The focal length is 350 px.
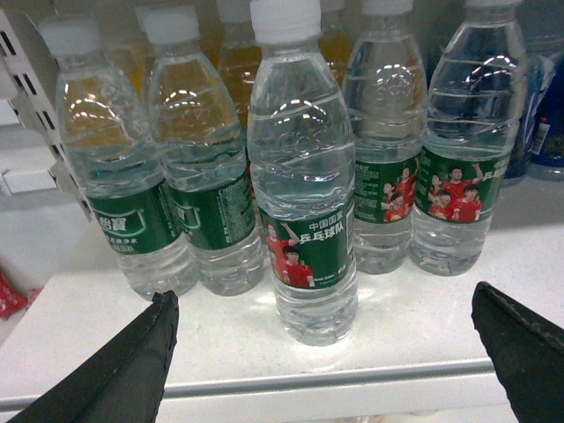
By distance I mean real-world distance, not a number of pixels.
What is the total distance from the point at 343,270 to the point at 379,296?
9.8 cm

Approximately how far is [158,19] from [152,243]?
0.162m

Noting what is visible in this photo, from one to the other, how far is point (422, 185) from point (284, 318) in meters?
0.152

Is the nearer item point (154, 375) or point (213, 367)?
point (154, 375)

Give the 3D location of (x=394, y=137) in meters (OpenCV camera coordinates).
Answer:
(0.073, -0.056, 0.244)

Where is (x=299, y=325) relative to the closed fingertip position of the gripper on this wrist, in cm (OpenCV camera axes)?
(-0.1, 5.7, 15.9)

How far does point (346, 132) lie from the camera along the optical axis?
19.5 cm

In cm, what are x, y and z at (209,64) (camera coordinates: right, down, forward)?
(-5.1, -9.9, 22.8)

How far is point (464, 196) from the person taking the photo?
26.1 cm

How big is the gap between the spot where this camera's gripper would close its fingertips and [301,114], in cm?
10.7

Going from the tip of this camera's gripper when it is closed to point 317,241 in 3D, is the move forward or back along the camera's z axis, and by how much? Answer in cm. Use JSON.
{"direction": "forward", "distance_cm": 10.3}

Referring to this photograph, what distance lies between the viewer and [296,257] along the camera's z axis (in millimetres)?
212

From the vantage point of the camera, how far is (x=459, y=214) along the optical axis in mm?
272

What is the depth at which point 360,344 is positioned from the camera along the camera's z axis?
0.888ft

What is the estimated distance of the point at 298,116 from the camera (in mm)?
177

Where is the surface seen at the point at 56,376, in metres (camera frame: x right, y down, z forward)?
(-0.180, 0.124, 0.271)

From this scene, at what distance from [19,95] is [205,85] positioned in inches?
15.21

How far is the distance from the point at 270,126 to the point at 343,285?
0.115m

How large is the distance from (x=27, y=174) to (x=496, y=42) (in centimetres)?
58.0

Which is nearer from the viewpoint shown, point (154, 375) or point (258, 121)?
point (154, 375)

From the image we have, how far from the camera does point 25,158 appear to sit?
1.677ft

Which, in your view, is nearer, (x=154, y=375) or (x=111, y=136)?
(x=154, y=375)

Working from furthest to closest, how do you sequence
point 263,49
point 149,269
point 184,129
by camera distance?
point 149,269 → point 184,129 → point 263,49

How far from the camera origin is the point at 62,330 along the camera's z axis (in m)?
0.309

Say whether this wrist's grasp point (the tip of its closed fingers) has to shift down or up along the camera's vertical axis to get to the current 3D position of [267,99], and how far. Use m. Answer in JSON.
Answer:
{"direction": "up", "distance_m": 0.083}

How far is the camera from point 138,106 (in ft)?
0.808

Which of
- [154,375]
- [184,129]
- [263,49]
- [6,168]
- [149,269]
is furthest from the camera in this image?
[6,168]
